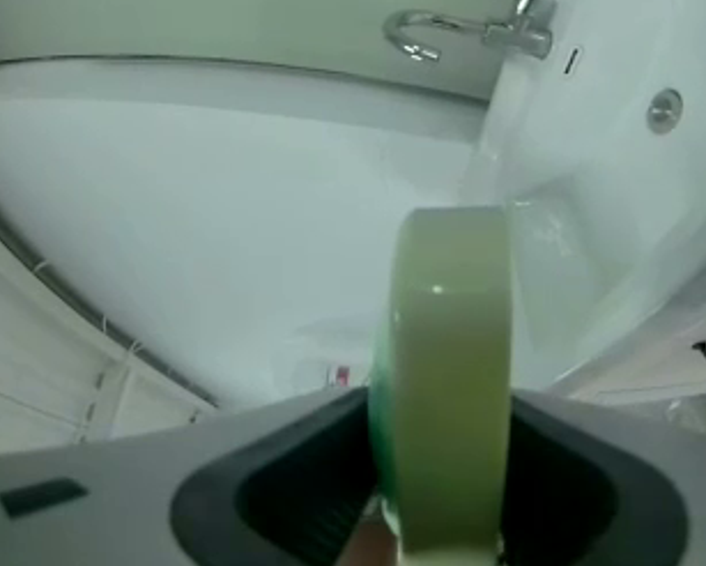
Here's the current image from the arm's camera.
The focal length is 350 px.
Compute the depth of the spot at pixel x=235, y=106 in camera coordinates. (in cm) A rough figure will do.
Approx. 69 cm
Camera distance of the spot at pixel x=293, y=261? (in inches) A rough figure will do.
Approx. 46 in
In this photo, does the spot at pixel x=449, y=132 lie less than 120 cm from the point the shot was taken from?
Yes
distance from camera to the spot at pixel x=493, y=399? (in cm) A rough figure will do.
Approx. 8 cm
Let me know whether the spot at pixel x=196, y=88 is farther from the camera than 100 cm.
No
